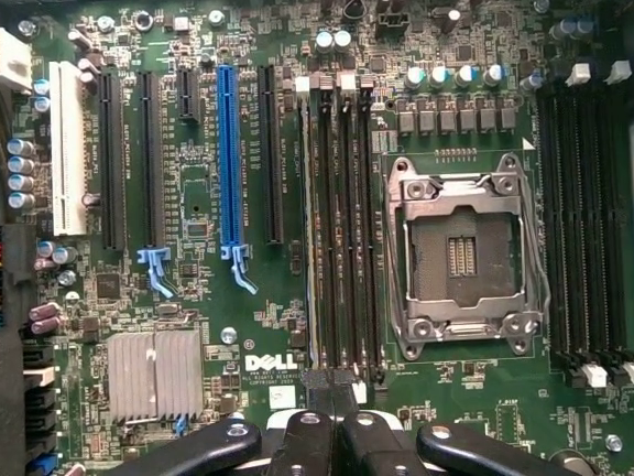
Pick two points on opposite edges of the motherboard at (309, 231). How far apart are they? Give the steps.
Physical span ≈ 30.6 cm
Opposite edges: (38, 243), (628, 217)
Span in pixels = √((628 − 38)² + (243 − 217)²) = 591 px
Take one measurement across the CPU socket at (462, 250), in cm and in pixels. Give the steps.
Physical span ≈ 8.4 cm
Opposite edges: (459, 174), (467, 339)
Span in pixels = √((467 − 459)² + (339 − 174)²) = 165 px
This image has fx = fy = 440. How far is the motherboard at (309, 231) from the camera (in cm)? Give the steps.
Distance = focal length × physical span ÷ span in pixels = 440 × 30.6 ÷ 591 = 22.8 cm
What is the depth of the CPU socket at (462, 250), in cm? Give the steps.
Distance = focal length × physical span ÷ span in pixels = 440 × 8.4 ÷ 165 = 22.4 cm
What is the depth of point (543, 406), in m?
0.223
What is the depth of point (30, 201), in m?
0.223
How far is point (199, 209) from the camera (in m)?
0.226
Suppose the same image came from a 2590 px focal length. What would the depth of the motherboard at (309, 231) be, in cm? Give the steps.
Distance = focal length × physical span ÷ span in pixels = 2590 × 30.6 ÷ 591 = 134.1 cm
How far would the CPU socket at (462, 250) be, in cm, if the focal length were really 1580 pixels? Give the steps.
Distance = focal length × physical span ÷ span in pixels = 1580 × 8.4 ÷ 165 = 80.4 cm
